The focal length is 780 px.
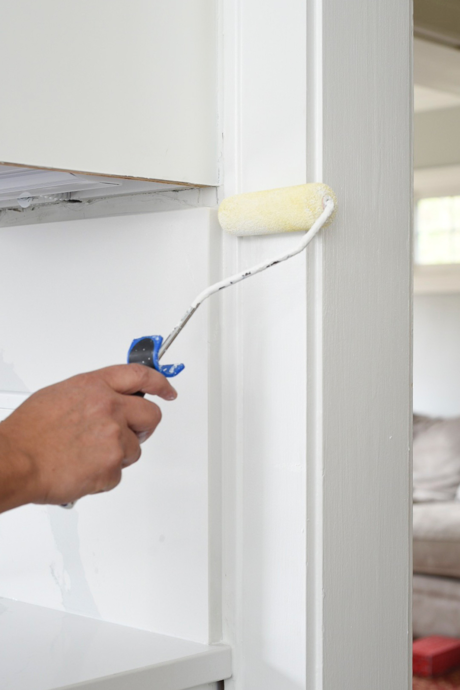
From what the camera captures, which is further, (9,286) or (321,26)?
(9,286)

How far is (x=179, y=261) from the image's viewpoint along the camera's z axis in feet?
2.77

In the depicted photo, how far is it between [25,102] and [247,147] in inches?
9.6

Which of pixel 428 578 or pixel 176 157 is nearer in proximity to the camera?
pixel 176 157

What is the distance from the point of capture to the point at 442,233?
474 centimetres

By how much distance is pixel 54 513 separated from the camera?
3.20 ft

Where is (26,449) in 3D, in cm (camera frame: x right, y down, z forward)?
(-15, 8, 58)

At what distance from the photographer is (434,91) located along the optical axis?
177 inches

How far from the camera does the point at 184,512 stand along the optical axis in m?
0.84

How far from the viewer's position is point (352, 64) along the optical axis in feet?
2.65

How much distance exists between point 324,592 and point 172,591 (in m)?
0.18

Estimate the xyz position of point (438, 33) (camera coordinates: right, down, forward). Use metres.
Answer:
(0.74, -1.11, 2.76)

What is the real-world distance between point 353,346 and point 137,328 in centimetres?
25

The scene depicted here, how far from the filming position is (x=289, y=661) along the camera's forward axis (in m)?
0.77

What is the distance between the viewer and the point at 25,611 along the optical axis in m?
0.97

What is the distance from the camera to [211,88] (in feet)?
2.74

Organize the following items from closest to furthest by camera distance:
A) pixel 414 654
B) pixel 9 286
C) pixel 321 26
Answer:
pixel 321 26 → pixel 9 286 → pixel 414 654

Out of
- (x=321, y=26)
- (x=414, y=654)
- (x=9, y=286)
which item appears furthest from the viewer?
(x=414, y=654)

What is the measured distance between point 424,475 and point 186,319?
138 inches

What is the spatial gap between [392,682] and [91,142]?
654 mm

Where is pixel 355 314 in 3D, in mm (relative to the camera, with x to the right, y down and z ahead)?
(132, -33, 814)

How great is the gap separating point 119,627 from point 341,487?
0.31m

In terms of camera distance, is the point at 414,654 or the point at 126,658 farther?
the point at 414,654
